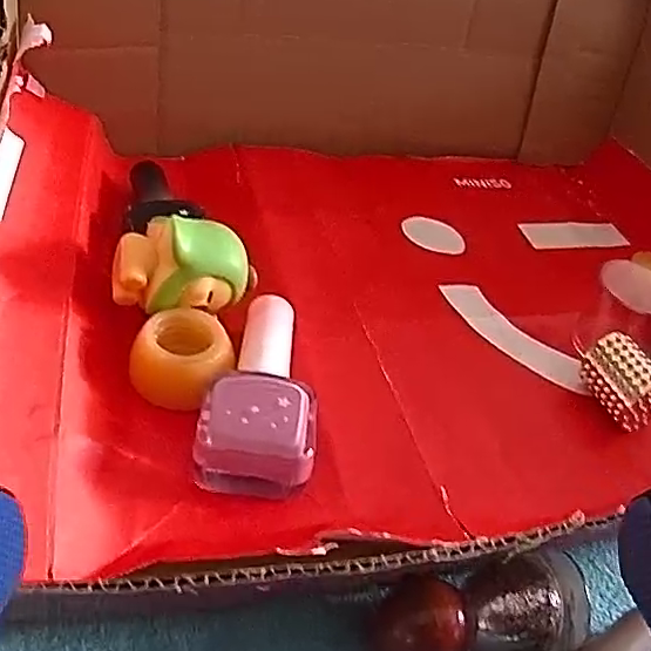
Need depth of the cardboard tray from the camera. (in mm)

Maybe 332 mm.

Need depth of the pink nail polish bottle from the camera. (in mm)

Maybe 202 mm.

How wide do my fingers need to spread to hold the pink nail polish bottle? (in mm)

Around 32 mm across.

